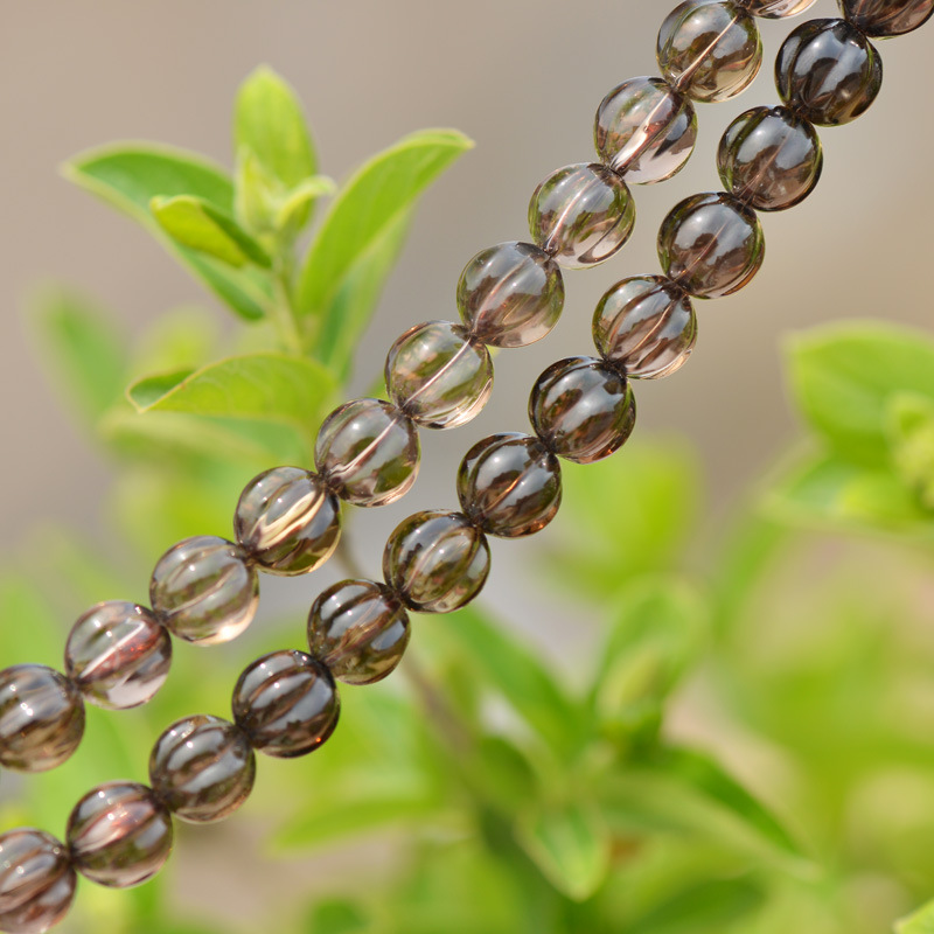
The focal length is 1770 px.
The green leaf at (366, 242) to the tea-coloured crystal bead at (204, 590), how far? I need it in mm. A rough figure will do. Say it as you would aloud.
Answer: Thirty-six millimetres
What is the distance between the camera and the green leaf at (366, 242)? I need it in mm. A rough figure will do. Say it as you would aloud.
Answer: One hundred fifty millimetres
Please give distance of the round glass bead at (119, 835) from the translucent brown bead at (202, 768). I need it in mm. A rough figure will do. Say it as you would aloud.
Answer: Eight millimetres
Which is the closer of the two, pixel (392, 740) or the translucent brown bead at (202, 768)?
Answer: The translucent brown bead at (202, 768)
